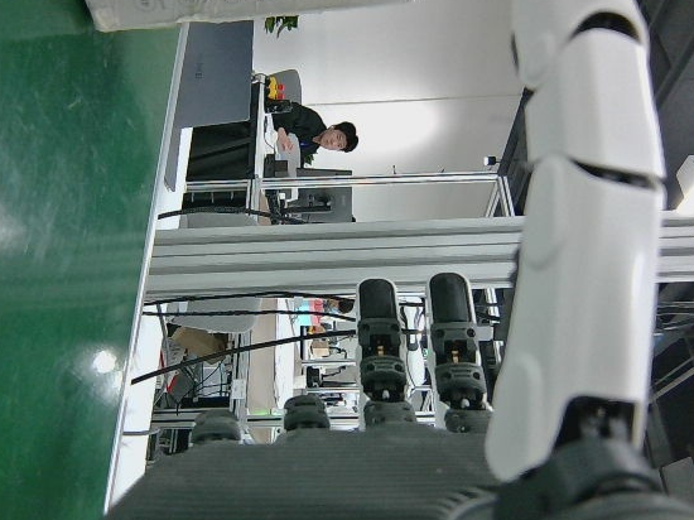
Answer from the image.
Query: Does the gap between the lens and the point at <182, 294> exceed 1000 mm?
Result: no
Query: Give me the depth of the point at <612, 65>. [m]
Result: I'd estimate 0.102 m.
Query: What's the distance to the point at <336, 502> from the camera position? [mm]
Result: Roughly 94 mm from the viewpoint.
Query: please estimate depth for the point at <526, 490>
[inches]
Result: About 3.6 in from the camera.
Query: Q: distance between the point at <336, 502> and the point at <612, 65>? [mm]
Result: 87 mm
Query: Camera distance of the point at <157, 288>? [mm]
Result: It's 534 mm away.
